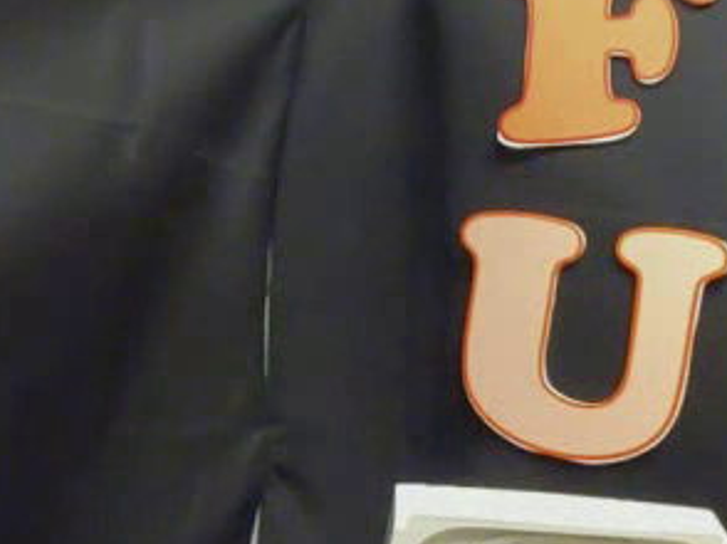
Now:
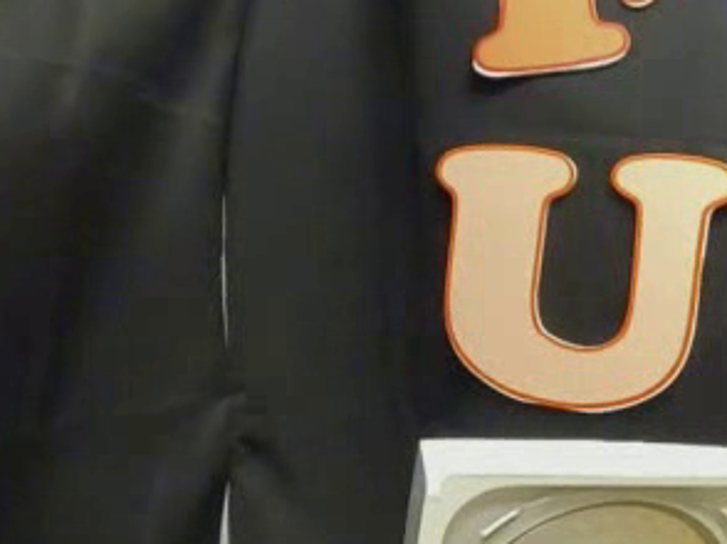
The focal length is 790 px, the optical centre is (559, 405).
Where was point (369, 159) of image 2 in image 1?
[402, 216]
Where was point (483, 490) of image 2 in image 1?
[442, 529]
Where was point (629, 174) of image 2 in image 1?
[632, 245]
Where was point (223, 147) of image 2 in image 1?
[271, 199]
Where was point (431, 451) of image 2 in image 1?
[403, 493]
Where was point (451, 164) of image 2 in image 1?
[473, 228]
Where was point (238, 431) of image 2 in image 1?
[271, 459]
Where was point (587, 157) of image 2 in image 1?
[595, 227]
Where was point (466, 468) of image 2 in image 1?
[430, 510]
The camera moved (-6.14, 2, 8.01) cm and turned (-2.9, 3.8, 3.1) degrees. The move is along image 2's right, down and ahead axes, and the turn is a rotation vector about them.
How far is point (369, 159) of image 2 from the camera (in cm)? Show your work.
Same point in image 1: (402, 216)
Lens distortion: too large to triangulate
Estimated depth ≈ 92.5 cm
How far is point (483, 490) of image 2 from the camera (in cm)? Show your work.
Same point in image 1: (442, 529)
Lens distortion: too large to triangulate
Estimated depth ≈ 40.4 cm
